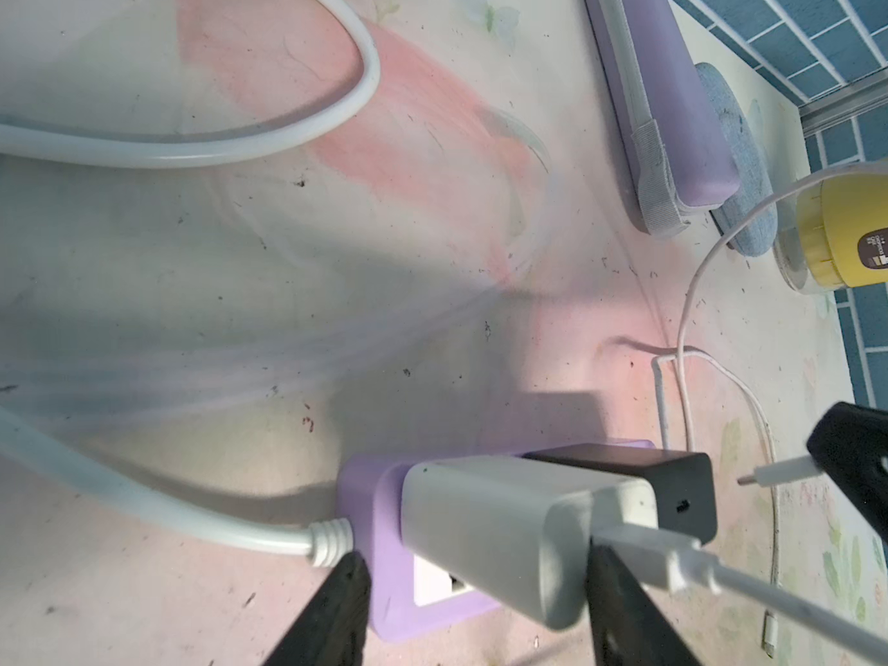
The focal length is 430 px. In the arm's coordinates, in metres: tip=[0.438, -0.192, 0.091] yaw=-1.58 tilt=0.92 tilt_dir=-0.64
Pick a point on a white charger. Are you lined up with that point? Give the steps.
White charger: pixel (494, 524)
Spot straight below the gripper: (382, 518)
Error right in the image ~ 0.006 m
Error up in the image ~ 0.004 m
Image right, in the arm's axes = (cos(yaw), sin(yaw)) = (cos(-1.58), sin(-1.58)) = (-0.009, -1.000)
Image up, in the arm's axes = (-sin(yaw), cos(yaw)) = (1.000, -0.009)
Move = error right * image right + error up * image up = 0.006 * (-0.009, -1.000) + 0.004 * (1.000, -0.009) = (0.004, -0.006) m
Goal = tip + move = (0.438, -0.192) + (0.004, -0.006) = (0.442, -0.198) m
Length of the move = sqrt(0.004**2 + (-0.006)**2) = 0.007 m
Lined up (within 0.02 m)? 0.007 < 0.02, so yes
